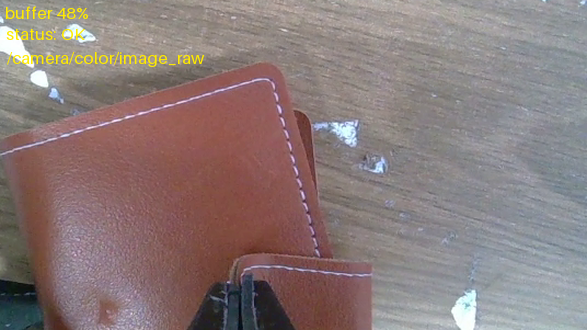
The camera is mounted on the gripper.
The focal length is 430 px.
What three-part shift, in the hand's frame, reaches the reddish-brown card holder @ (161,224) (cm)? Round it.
2 cm to the left; 1 cm up; 1 cm forward.

